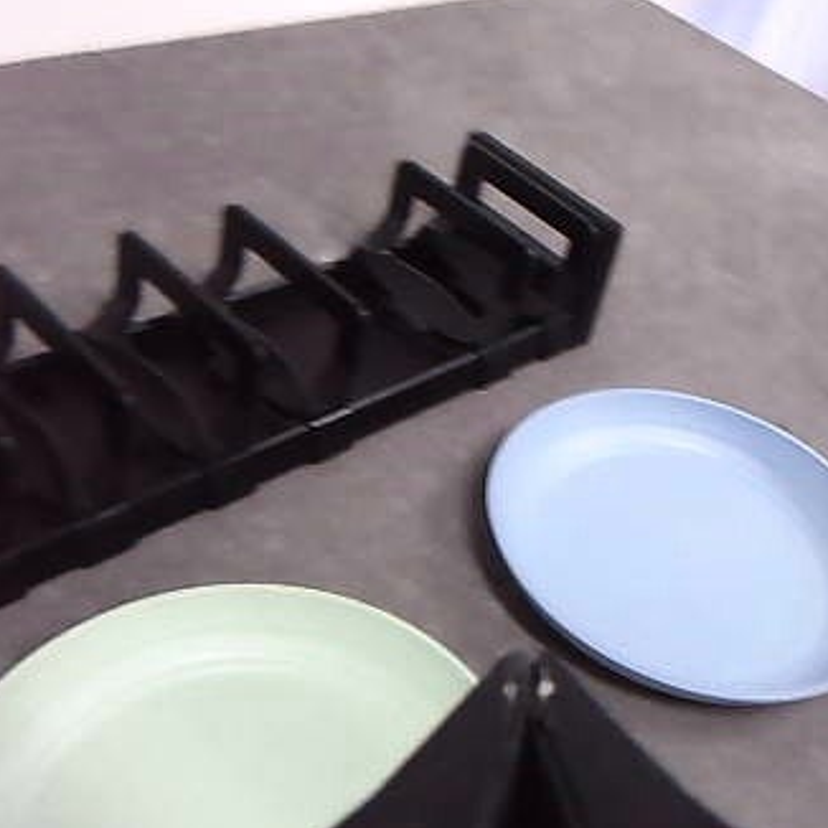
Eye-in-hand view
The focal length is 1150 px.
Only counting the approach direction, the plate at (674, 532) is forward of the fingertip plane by 40 cm.
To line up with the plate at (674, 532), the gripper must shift right.
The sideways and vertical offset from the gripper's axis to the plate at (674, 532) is 7 cm right and 16 cm down.
